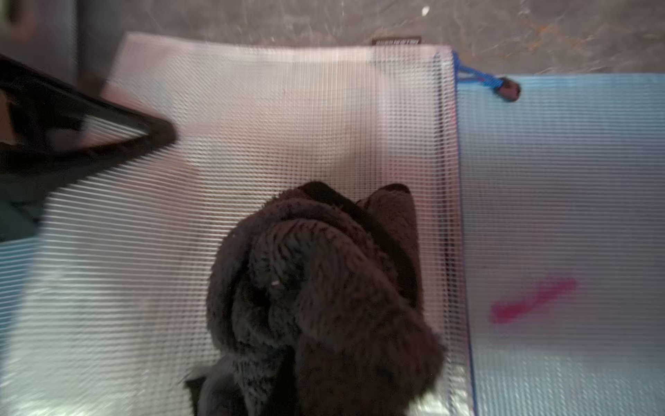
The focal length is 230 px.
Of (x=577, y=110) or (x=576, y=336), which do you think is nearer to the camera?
(x=576, y=336)

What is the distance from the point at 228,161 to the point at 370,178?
0.097 meters

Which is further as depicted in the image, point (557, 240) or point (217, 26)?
point (217, 26)

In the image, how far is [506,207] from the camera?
0.156 m

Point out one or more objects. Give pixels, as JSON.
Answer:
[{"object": "cloth", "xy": [316, 288]}]

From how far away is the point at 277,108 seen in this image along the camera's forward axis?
0.168 meters

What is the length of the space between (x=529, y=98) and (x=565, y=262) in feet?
0.359

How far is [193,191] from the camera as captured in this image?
153 millimetres

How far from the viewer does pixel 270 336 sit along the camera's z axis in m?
0.077

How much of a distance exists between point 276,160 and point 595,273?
0.217m

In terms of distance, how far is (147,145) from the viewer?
145 millimetres

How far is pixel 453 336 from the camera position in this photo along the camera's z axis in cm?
14.2

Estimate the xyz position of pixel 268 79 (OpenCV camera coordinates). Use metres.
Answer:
(-0.045, -0.087, 0.173)

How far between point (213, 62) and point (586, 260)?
0.287m

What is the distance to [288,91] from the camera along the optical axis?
17.1 centimetres

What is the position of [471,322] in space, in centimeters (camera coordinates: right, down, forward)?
(8.8, 6.7, 14.3)

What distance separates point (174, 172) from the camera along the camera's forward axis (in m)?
0.155
